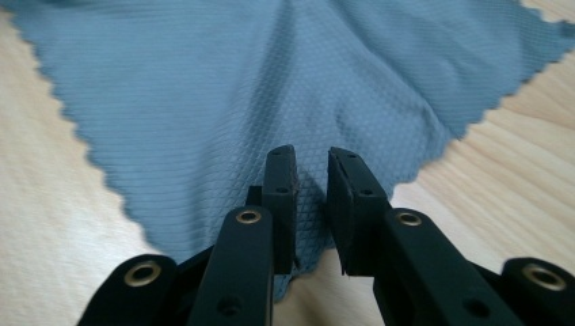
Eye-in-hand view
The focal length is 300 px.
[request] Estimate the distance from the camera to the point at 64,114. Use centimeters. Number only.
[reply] 12.4
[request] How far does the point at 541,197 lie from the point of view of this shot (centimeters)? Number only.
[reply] 11.8
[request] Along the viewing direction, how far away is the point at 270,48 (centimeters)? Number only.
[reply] 14.4
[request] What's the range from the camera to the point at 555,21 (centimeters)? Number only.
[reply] 16.7
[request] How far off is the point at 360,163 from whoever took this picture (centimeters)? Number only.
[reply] 8.9
